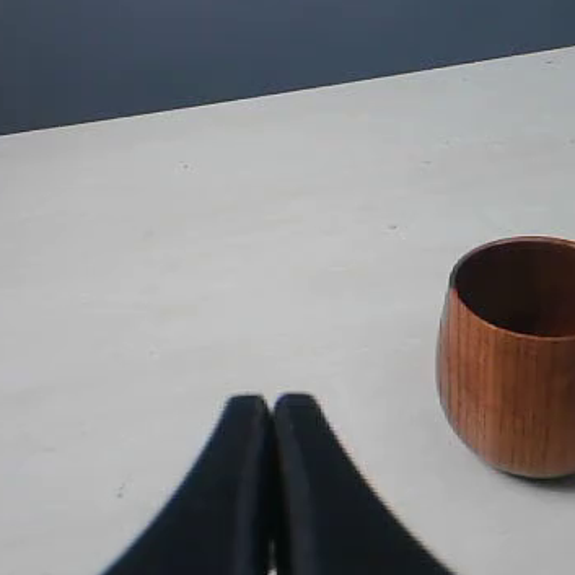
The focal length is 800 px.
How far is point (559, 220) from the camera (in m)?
0.48
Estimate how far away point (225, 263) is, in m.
0.48
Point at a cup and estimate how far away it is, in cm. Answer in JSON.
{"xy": [539, 355], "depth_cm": 28.5}
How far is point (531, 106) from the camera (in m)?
0.62
